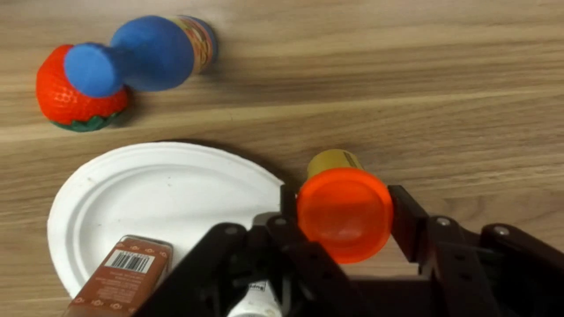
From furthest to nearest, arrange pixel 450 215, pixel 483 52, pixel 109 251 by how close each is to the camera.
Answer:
pixel 109 251 → pixel 450 215 → pixel 483 52

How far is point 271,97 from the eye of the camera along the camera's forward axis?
8.46 inches

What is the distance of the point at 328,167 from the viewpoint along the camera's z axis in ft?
0.563

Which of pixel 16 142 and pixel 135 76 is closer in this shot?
pixel 135 76

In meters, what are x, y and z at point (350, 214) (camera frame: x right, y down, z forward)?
(0.033, 0.027, 0.160)

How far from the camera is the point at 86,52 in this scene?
100 millimetres

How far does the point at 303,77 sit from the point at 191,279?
0.151 metres

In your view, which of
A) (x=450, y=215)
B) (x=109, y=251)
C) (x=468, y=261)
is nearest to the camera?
(x=468, y=261)

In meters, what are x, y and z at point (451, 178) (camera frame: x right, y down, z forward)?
(0.122, 0.013, 0.236)

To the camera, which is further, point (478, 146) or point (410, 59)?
point (478, 146)

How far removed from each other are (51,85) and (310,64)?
14.7cm

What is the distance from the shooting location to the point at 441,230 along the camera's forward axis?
119 millimetres

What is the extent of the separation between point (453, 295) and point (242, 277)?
0.223ft

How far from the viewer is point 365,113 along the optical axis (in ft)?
0.714

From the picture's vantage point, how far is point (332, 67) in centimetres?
20.6

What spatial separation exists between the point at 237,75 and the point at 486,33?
154 millimetres

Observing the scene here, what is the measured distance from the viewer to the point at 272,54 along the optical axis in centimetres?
20.4

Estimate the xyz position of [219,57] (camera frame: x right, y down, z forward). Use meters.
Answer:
(-0.041, -0.065, 0.206)

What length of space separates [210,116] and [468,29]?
170mm

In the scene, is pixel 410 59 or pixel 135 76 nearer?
pixel 135 76

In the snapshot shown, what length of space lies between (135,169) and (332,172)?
139mm

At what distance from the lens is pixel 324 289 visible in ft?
0.270

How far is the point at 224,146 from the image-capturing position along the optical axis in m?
0.231
